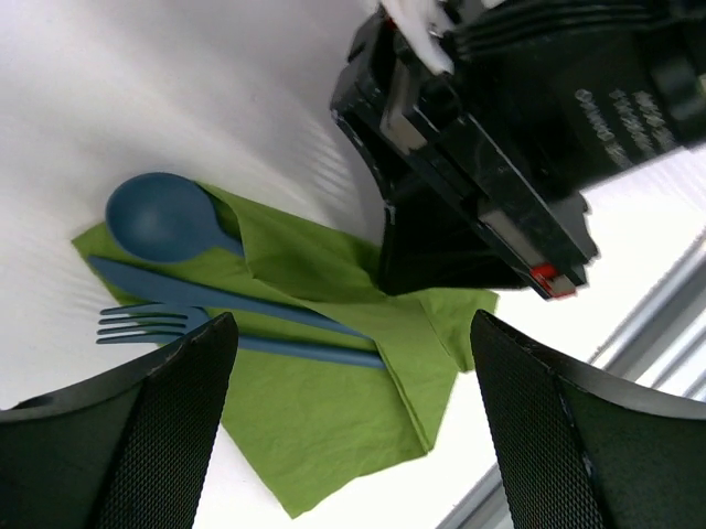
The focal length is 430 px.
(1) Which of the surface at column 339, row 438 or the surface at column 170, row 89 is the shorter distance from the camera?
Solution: the surface at column 170, row 89
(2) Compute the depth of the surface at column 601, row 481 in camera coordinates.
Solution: ~2.7 inches
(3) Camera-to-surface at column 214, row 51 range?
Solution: ~6.7 inches
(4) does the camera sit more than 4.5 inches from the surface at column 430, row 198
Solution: yes
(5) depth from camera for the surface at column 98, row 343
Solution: ~7.8 inches
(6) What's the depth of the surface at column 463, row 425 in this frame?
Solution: ~10.1 inches
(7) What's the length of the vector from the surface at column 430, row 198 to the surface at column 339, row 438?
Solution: ~6.1 inches
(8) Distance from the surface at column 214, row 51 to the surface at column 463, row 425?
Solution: ~9.3 inches
